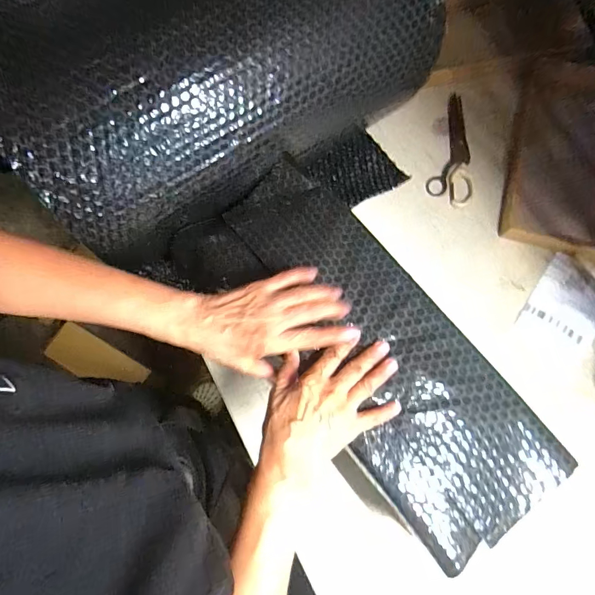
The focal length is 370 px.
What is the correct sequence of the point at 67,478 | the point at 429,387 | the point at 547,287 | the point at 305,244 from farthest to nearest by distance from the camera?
1. the point at 547,287
2. the point at 305,244
3. the point at 429,387
4. the point at 67,478

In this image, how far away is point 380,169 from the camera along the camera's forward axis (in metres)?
0.623

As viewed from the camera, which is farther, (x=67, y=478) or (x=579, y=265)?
(x=579, y=265)

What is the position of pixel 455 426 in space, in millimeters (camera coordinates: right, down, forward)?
(162, 133, 384)

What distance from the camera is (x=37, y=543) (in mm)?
168

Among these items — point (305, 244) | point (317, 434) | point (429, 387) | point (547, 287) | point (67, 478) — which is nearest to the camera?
point (67, 478)

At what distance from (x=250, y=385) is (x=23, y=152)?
368 mm

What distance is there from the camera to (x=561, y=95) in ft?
2.157

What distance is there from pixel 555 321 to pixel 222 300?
49.5cm

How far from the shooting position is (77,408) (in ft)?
0.883

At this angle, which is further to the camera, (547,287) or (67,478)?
(547,287)

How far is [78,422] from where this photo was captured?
0.845ft

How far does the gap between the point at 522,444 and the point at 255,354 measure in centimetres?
29.3

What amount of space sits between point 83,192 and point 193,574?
0.347m

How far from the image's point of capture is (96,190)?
380 mm

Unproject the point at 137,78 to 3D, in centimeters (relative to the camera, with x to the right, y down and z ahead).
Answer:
(-15.3, -20.9, 35.7)

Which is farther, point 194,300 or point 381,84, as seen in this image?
point 381,84

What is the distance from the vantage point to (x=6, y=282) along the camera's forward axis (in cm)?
30.1

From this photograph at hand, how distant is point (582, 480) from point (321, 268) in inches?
17.86

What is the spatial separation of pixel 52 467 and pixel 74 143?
11.69 inches

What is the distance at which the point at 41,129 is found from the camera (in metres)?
0.348

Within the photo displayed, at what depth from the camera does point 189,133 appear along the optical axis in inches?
15.47

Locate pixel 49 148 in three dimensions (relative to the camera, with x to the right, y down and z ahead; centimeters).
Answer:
(-23.5, -14.1, 35.4)
